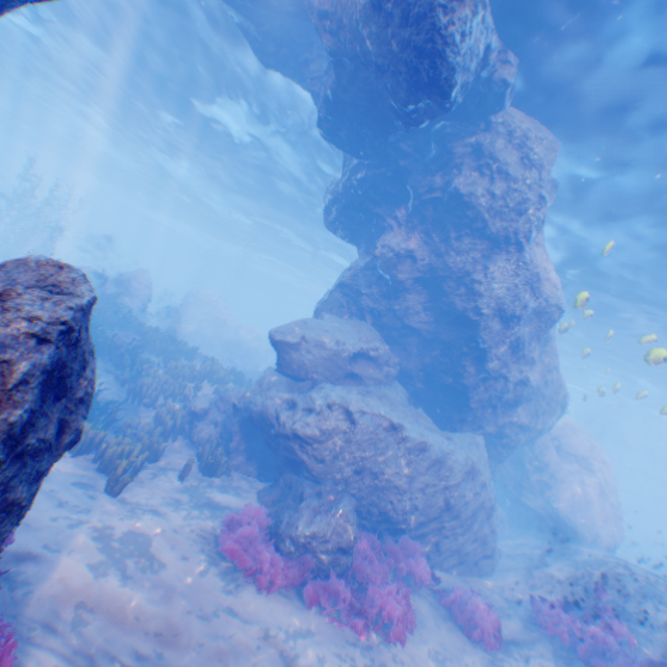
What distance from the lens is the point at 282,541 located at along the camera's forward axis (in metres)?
9.38

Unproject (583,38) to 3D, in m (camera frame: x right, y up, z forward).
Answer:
(5.65, 6.67, 9.11)

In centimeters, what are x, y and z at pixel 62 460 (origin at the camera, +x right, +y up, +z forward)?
(-536, -247, 981)

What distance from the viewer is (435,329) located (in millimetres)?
13713

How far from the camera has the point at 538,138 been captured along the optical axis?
11770mm

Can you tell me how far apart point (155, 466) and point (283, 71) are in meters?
11.9

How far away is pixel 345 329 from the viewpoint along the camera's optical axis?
1374cm

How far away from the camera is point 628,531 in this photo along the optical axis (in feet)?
133

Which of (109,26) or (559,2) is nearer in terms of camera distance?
(559,2)

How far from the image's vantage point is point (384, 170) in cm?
1321

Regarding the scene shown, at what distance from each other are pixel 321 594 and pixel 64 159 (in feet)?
188

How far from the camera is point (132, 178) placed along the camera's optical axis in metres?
44.5

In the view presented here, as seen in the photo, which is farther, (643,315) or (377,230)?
(643,315)

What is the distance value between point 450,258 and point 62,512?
10.4 metres

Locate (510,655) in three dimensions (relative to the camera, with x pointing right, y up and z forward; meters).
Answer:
(3.93, -6.98, 10.36)

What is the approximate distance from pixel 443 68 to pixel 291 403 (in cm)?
822

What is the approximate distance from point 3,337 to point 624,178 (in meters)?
15.6

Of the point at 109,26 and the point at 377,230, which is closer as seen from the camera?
the point at 377,230

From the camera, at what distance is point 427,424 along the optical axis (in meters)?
13.0

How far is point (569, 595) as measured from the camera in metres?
12.5

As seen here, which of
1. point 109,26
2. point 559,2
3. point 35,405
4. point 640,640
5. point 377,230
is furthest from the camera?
point 109,26

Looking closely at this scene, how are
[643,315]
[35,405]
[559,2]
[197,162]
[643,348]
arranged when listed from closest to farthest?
[35,405], [559,2], [643,315], [643,348], [197,162]

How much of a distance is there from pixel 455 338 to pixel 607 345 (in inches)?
856
